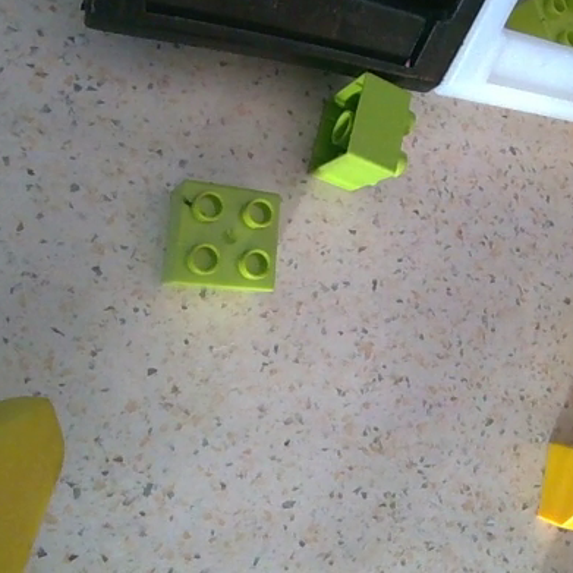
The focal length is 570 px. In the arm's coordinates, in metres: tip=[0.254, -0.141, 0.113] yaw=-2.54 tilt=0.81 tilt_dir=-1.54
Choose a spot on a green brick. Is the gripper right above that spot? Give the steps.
Green brick: pixel (222, 238)
Where the gripper would land: (185, 378)
Offset right in the image ≈ 0.004 m
Offset up in the image ≈ 0.043 m
Image right, in the arm's axes = (cos(yaw), sin(yaw)) = (cos(-2.54), sin(-2.54)) = (-0.824, -0.566)
Image up, in the arm's axes = (-sin(yaw), cos(yaw)) = (0.566, -0.824)
Move = offset right × image right + offset up × image up = 0.004 × (-0.824, -0.566) + 0.043 × (0.566, -0.824) = (0.021, -0.038) m
New position = tip + move = (0.254, -0.141) + (0.021, -0.038) = (0.275, -0.179) m
Length of the move = √(0.021² + (-0.038)²) = 0.043 m
Lined up (within 0.02 m)? 0.043 ≥ 0.02, so no
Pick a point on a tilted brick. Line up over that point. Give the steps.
Tilted brick: pixel (364, 132)
Where the gripper would land: (185, 378)
Offset right in the image ≈ 0.048 m
Offset up in the image ≈ 0.080 m
Image right, in the arm's axes = (cos(yaw), sin(yaw)) = (cos(-2.54), sin(-2.54)) = (-0.824, -0.566)
Image up, in the arm's axes = (-sin(yaw), cos(yaw)) = (0.566, -0.824)
Move = offset right × image right + offset up × image up = 0.048 × (-0.824, -0.566) + 0.080 × (0.566, -0.824) = (0.006, -0.093) m
New position = tip + move = (0.254, -0.141) + (0.006, -0.093) = (0.260, -0.234) m
Length of the move = √(0.006² + (-0.093)²) = 0.093 m
Lined up already (within 0.02 m)? 0.093 ≥ 0.02, so no
